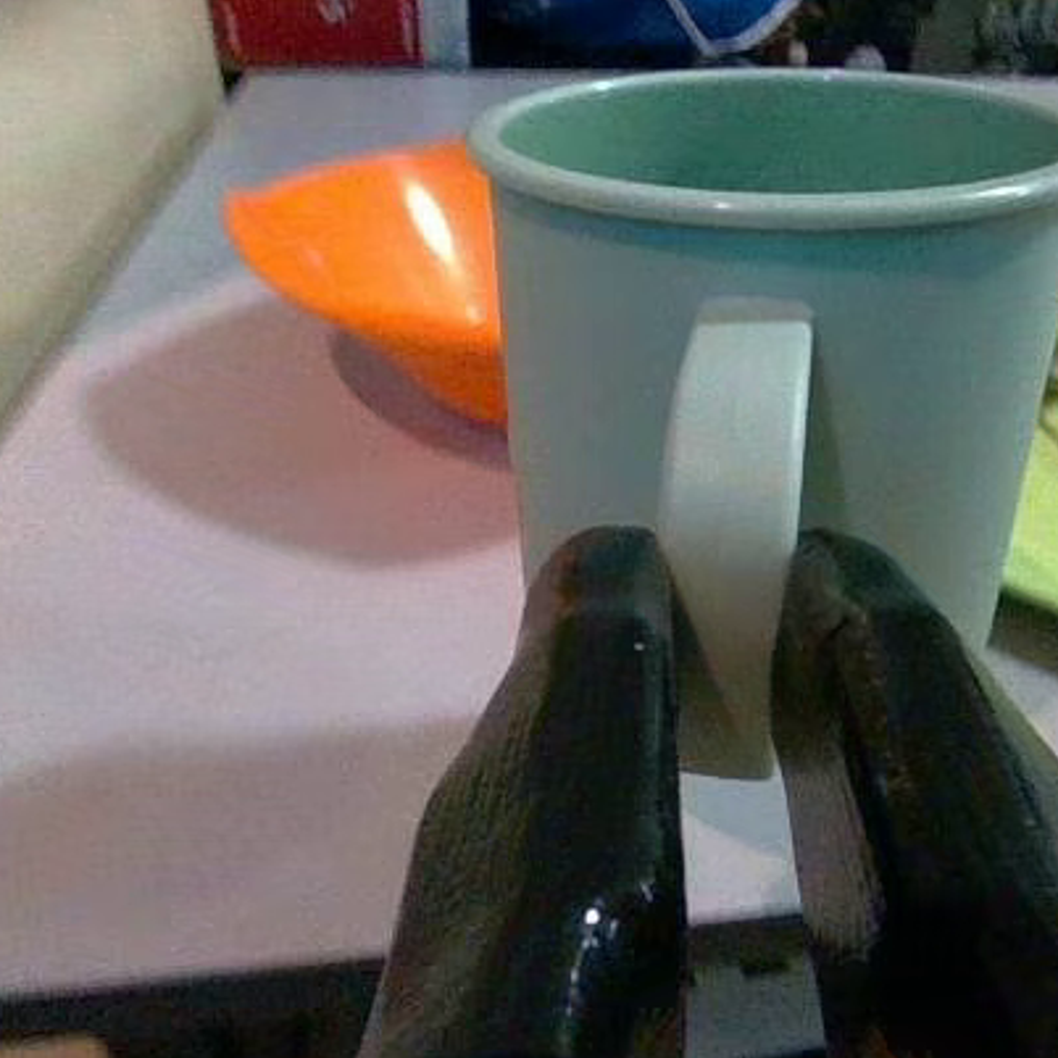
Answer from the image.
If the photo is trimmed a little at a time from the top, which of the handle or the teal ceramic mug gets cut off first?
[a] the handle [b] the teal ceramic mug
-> b
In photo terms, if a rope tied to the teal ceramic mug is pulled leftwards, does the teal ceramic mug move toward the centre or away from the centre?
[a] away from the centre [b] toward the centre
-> b
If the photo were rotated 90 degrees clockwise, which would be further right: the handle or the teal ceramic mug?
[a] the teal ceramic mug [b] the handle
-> a
